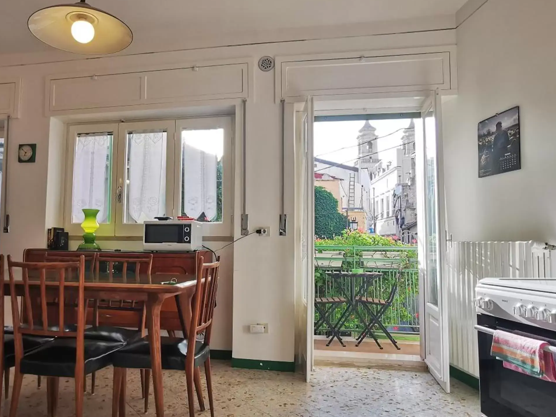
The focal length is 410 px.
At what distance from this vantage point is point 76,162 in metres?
3.83

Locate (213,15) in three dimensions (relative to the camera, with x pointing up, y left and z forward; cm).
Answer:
(157, 54, 330)

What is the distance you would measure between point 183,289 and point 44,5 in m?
2.68

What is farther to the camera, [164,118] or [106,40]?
[164,118]

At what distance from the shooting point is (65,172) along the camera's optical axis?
3.82m

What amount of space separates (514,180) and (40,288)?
2818 mm

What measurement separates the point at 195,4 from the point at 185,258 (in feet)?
6.51

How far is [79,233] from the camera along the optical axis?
148 inches

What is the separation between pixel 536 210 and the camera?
264cm

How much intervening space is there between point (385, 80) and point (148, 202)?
91.3 inches

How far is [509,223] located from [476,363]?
3.14 feet

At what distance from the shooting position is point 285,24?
349 cm

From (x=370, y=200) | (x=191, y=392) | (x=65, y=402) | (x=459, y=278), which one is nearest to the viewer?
(x=191, y=392)

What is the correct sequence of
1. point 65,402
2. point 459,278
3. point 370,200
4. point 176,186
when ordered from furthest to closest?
point 370,200
point 176,186
point 459,278
point 65,402

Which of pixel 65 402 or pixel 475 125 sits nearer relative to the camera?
pixel 65 402

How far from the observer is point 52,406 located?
6.83ft

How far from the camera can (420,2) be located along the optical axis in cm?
331

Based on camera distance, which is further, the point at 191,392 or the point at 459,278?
the point at 459,278

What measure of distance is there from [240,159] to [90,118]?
5.25 ft

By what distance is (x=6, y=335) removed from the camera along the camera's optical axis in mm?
1979

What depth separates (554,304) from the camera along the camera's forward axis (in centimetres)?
161

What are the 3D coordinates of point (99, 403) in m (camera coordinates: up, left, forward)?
(-1.20, 1.11, 2.36)

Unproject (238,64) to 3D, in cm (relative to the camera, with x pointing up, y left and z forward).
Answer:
(124, 37, 354)
